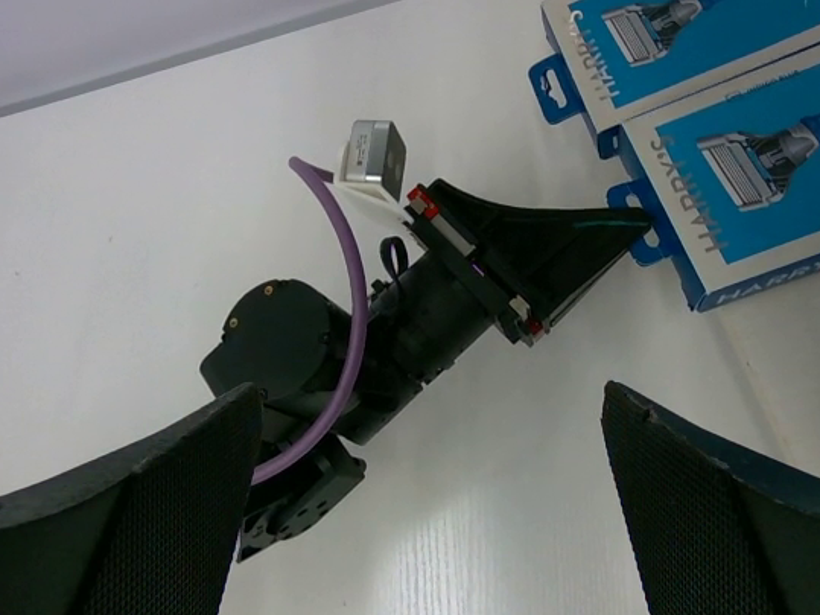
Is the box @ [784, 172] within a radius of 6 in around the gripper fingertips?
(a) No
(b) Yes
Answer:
a
